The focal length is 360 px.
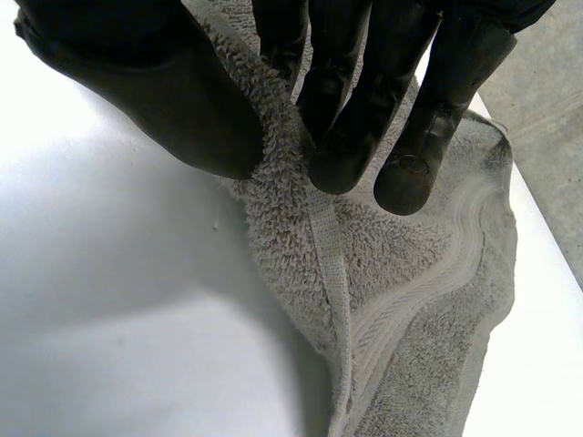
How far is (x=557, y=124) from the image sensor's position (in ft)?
1.89

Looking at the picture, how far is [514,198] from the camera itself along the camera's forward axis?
0.55 meters

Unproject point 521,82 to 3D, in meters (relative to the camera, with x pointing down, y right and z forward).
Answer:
(-0.231, 0.404, 0.615)

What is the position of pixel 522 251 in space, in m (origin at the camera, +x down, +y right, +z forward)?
(0.049, 0.314, 0.477)

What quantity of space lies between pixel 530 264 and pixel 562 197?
181 mm

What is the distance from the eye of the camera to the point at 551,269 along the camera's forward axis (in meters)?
0.51

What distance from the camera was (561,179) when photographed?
57.3cm

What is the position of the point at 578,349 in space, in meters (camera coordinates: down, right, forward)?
(0.172, 0.373, 0.457)

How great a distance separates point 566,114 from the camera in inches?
22.39

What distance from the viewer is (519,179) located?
0.59m

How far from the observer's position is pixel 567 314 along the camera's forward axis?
479 millimetres

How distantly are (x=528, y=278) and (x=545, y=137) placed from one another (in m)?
0.28

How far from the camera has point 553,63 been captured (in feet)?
1.90

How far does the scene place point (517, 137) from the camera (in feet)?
2.03
